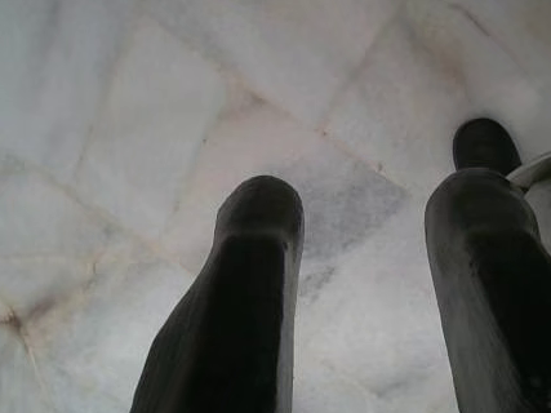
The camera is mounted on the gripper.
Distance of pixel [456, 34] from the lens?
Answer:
approximately 53.9 centimetres
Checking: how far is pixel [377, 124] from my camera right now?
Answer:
approximately 57.7 centimetres
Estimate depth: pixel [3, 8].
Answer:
approximately 66.4 centimetres
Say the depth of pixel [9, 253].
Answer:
approximately 72.9 centimetres
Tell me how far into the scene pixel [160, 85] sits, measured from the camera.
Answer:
approximately 63.1 centimetres
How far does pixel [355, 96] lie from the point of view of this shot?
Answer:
approximately 57.7 centimetres
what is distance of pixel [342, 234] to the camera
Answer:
approximately 61.1 centimetres
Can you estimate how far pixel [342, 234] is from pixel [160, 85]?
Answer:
approximately 27.2 centimetres
